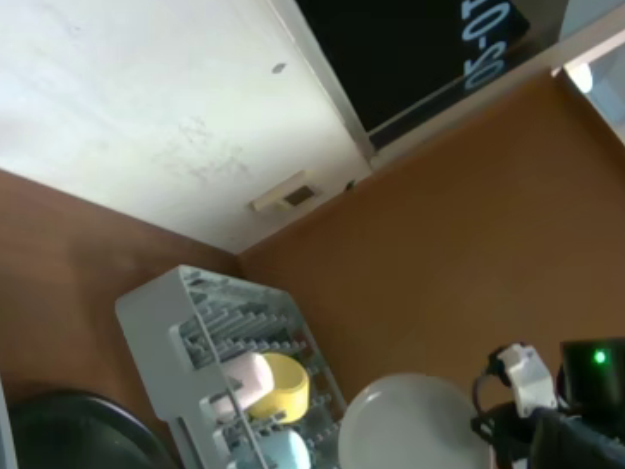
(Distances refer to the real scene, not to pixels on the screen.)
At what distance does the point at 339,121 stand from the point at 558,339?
0.588 meters

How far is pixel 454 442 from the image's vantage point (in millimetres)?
706

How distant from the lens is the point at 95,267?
702 mm

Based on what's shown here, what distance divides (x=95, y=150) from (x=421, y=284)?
73.3 centimetres

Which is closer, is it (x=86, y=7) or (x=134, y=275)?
(x=86, y=7)

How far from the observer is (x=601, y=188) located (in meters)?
1.129

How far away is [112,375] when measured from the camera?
2.030 feet

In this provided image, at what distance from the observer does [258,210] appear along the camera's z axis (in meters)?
1.111

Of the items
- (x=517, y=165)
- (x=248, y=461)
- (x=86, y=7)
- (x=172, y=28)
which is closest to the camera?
(x=86, y=7)

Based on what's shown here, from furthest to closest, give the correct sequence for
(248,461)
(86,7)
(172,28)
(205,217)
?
(205,217)
(248,461)
(172,28)
(86,7)

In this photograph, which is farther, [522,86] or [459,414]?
[522,86]

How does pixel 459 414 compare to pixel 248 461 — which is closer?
pixel 248 461

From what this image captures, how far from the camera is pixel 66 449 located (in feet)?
1.590

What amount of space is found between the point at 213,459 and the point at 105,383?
0.495 ft

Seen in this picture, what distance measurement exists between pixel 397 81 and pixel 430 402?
587 millimetres

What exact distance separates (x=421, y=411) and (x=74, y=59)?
0.575 metres

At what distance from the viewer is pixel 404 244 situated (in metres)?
1.208

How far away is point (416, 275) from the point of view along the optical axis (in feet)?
3.893

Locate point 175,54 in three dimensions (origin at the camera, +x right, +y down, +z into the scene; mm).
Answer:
(-152, -200, 612)

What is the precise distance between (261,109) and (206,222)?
32.4 centimetres

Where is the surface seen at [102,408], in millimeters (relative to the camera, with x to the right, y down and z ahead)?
(-209, 173, 535)

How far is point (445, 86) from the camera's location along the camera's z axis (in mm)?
1163

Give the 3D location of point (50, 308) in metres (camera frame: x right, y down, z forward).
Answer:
(-0.284, 0.080, 0.579)
